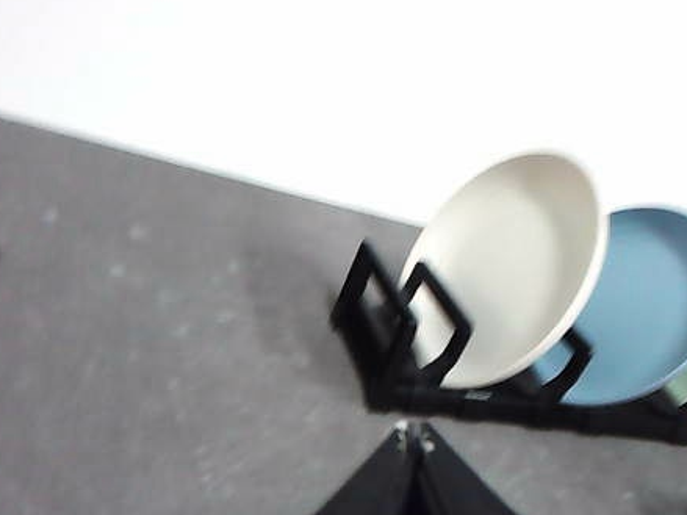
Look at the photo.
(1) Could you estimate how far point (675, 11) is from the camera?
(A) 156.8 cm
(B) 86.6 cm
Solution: B
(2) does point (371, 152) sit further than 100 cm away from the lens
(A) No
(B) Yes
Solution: A
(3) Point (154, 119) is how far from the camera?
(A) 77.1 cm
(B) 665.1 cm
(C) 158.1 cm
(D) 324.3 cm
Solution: A
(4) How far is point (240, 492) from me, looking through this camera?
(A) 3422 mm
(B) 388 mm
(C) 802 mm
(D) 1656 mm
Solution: B
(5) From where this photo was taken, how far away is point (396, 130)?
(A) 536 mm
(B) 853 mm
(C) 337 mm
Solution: B
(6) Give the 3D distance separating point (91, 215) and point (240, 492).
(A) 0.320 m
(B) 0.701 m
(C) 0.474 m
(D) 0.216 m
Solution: A
